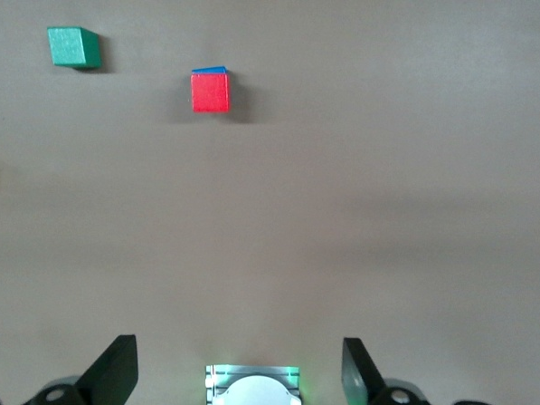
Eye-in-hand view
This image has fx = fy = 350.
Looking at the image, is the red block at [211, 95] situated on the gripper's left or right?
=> left
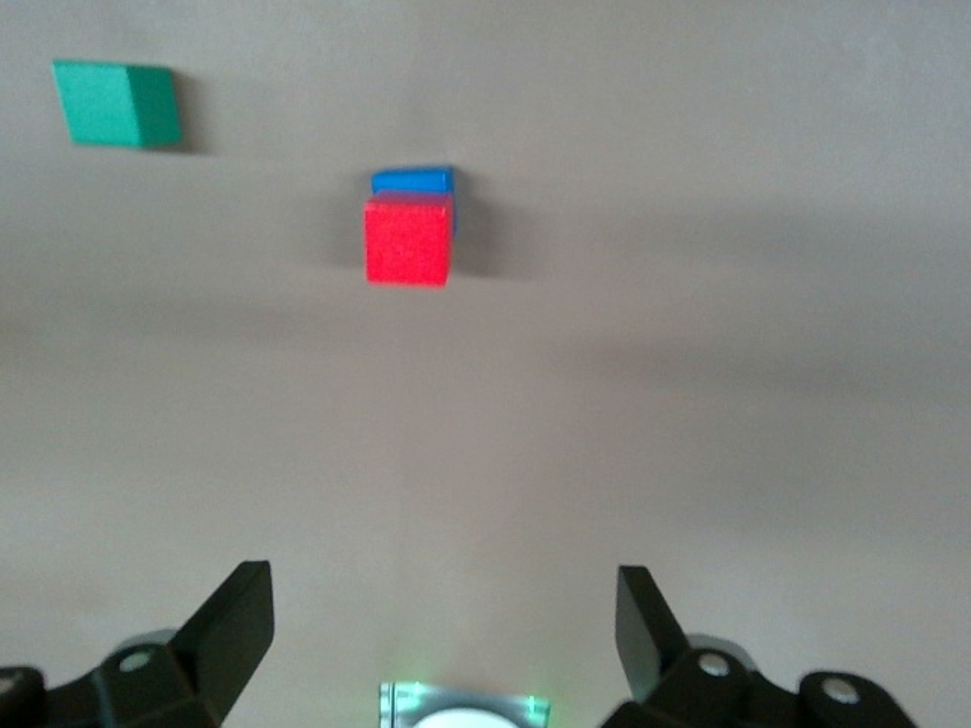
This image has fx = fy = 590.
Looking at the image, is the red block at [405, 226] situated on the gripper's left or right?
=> left
